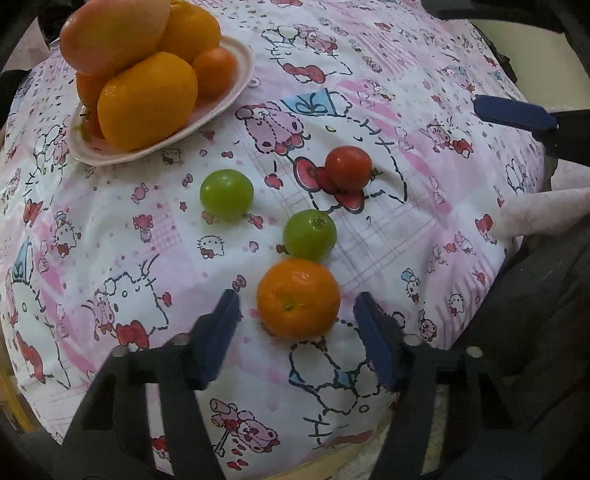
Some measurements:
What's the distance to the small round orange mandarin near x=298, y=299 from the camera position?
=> 103 millimetres
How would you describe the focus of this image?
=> Fairly sharp
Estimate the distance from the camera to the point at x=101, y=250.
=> 119 millimetres
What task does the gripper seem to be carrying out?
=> Picking up fruit
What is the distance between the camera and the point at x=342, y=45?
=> 209 millimetres
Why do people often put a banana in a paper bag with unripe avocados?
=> The banana gives off ethylene gas, which helps the avocados ripen faster.
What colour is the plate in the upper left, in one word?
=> White
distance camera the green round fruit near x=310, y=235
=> 127 millimetres
